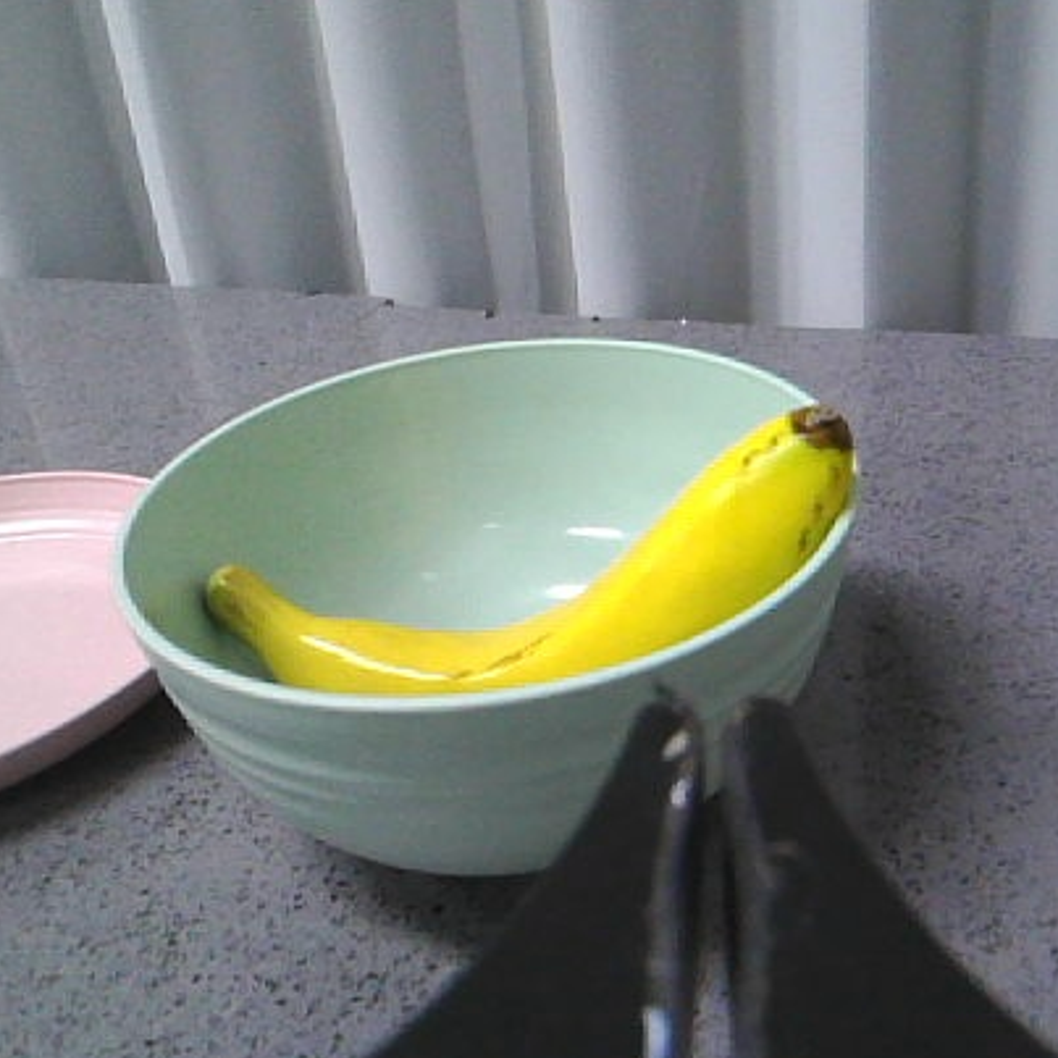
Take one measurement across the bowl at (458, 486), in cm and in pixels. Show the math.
Real span ≈ 19.0 cm
Edge pixels: (215, 760), (777, 377)
Span in pixels = sqrt((777 - 215)^2 + (760 - 377)^2) = 680 px
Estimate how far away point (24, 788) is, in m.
0.385
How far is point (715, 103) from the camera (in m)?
0.670
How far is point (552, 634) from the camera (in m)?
0.339
